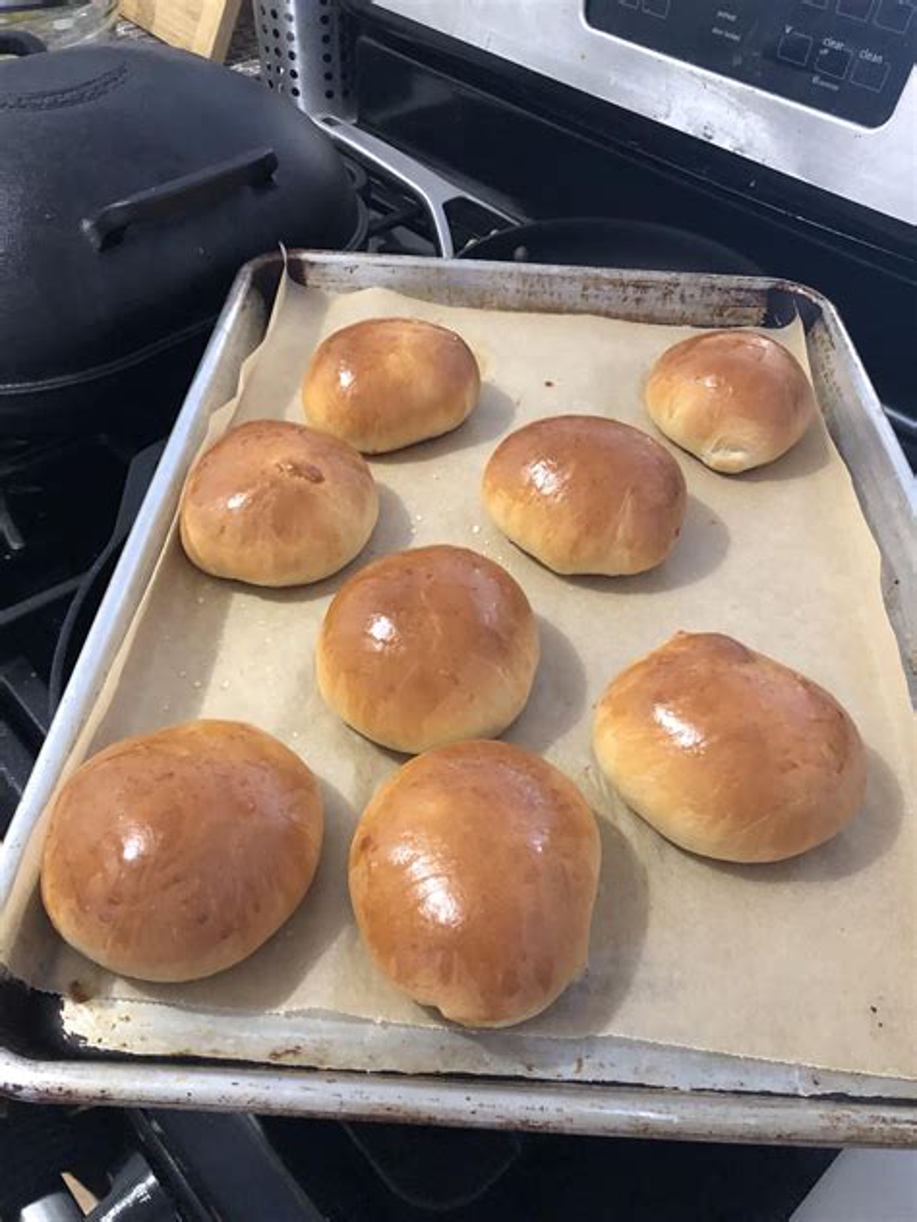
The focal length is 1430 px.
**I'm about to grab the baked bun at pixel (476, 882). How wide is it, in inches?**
I'd say 3.8in.

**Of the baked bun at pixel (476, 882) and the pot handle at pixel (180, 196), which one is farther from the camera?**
It's the pot handle.

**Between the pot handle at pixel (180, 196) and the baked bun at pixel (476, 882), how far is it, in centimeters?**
Close to 39.0cm.

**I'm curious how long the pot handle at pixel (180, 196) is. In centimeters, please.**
10.4cm.

